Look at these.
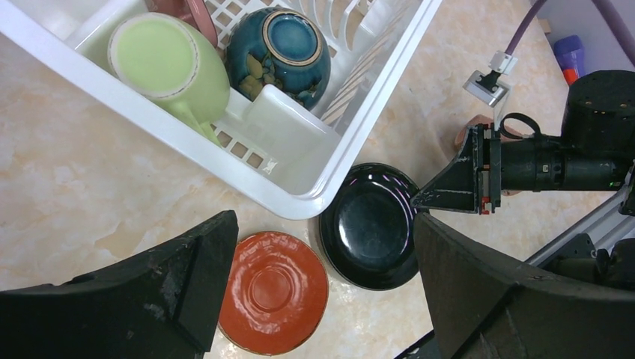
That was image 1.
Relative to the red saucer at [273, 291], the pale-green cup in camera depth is closer.
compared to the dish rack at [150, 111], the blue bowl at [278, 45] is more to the right in this shot.
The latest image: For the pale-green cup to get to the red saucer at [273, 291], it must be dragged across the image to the right.
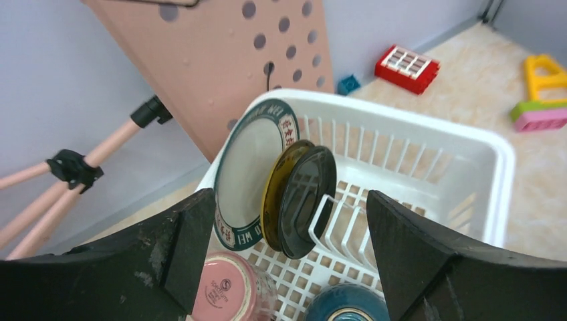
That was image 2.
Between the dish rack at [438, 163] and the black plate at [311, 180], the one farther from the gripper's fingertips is the dish rack.
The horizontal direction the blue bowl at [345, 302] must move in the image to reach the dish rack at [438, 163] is right.
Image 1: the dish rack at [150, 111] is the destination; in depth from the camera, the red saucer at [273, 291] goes closer
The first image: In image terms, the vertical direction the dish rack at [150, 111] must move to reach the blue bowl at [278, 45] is up.
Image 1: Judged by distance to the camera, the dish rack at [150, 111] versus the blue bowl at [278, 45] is closer.
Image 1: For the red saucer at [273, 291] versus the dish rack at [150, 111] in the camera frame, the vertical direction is down.
